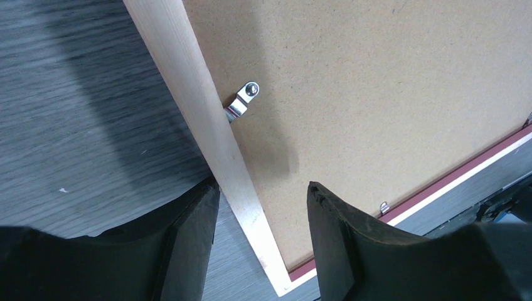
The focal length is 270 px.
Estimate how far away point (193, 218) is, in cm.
10.0
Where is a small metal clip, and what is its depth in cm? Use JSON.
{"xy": [235, 110], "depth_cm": 12.6}
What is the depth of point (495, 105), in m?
0.24
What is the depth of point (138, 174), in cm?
12.7
